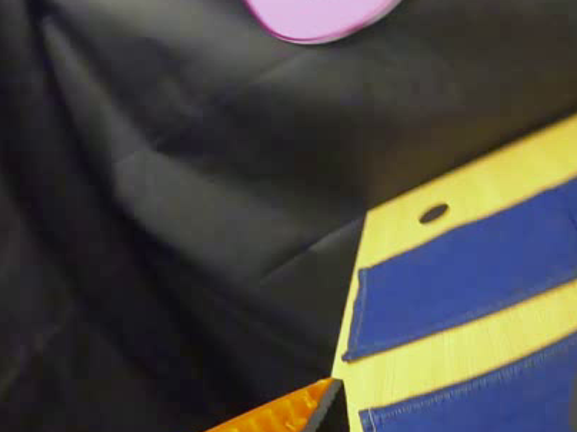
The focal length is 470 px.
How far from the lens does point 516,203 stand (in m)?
0.53

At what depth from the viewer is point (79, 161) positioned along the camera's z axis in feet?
2.43

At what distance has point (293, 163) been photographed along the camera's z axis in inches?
29.81

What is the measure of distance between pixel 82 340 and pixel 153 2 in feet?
1.86

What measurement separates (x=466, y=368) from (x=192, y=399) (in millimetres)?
470

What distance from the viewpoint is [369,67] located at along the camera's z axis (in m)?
0.64

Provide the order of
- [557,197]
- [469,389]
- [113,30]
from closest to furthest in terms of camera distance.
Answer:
[469,389] < [557,197] < [113,30]

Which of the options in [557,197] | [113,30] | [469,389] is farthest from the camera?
[113,30]

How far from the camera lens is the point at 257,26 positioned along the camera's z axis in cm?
63.8

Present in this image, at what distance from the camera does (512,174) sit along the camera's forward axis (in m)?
0.60

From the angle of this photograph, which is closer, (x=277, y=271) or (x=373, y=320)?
(x=373, y=320)

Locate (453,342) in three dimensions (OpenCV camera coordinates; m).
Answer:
(0.150, 0.142, 0.403)

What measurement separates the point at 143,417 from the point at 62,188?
1.294 ft

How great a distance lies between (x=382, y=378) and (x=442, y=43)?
1.690 ft

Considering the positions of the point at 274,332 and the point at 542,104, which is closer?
the point at 542,104

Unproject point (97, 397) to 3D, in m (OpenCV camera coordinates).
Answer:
(-0.271, 0.258, 0.521)

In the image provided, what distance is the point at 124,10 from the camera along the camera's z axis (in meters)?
0.67

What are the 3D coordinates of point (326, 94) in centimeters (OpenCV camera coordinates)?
(5.1, -20.7, 67.2)

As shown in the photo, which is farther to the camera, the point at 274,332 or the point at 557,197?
the point at 274,332

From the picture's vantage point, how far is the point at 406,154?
706 millimetres

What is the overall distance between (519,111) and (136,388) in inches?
29.26

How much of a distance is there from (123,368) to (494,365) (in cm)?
49.8

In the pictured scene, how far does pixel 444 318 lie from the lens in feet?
1.44
